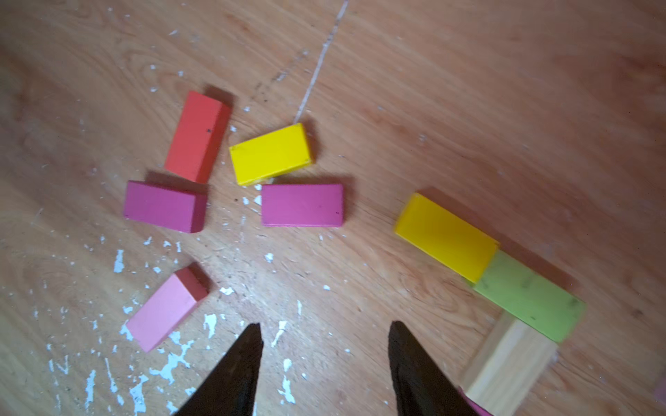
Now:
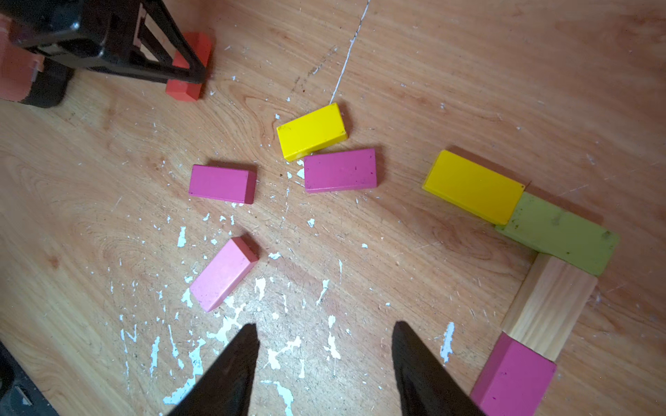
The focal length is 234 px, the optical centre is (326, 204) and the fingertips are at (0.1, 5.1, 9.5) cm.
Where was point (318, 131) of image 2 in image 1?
[279, 156]
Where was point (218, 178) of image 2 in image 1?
[159, 201]
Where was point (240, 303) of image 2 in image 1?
[187, 339]
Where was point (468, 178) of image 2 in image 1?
[442, 229]
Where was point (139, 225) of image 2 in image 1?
[66, 243]
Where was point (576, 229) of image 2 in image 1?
[544, 294]
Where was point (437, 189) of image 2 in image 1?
[409, 238]
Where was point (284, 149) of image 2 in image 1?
[239, 176]
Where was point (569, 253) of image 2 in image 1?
[534, 319]
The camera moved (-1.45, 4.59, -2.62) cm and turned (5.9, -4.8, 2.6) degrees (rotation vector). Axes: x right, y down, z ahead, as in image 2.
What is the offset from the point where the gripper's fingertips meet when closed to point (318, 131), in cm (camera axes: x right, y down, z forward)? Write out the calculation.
In image 1: (279, 156)
Lens distortion: small
With the camera's turn undone = (279, 156) rotated by (-5.9, 4.8, -2.6) degrees = (298, 183)
Disparity in y = 183 - 131 = 52 px
Pixels from centre = 183 - 204 = -21 px
Depth = (focal length · move down - pixels from centre · move ahead) / disparity = (234 · 4.59 - (-21) · (-2.62)) / 52 = (1074.06 - 55.02) / 52 = 1019.04 / 52 = 19.6 cm
Right of the camera ≈ -0.7 cm
Down from the camera ≈ -5.7 cm
Offset = (right, down, depth) - fingertips = (-0.7, -5.7, 19.6) - (0.1, 5.1, 9.5) = (-0.8, -10.8, 10.1) cm
Between the fingers? no
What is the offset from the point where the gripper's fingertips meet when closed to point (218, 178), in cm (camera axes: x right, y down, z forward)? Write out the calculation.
In image 1: (159, 201)
Lens distortion: small
With the camera's turn undone = (159, 201) rotated by (-5.9, 4.8, -2.6) degrees = (187, 231)
Disparity in y = 231 - 178 = 53 px
Pixels from centre = 231 - 204 = 27 px
Depth = (focal length · move down - pixels from centre · move ahead) / disparity = (234 · 4.59 - 27 · (-2.62)) / 53 = (1074.06 - (-70.74)) / 53 = 1144.8 / 53 = 21.6 cm
Right of the camera ≈ -9.9 cm
Down from the camera ≈ -2.2 cm
Offset = (right, down, depth) - fingertips = (-9.9, -2.2, 21.6) - (0.1, 5.1, 9.5) = (-10.0, -7.3, 12.1) cm
Between the fingers? no
